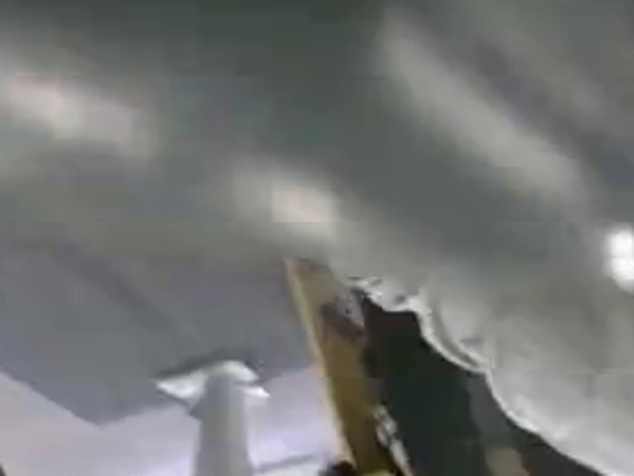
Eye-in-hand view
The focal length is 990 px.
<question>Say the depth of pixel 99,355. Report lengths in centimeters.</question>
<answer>Roughly 329.9 cm.</answer>
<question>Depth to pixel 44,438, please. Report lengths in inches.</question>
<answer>Roughly 156.4 in.</answer>
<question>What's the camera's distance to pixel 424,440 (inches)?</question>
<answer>Roughly 41.9 in.</answer>
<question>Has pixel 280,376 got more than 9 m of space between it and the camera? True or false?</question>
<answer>False.</answer>
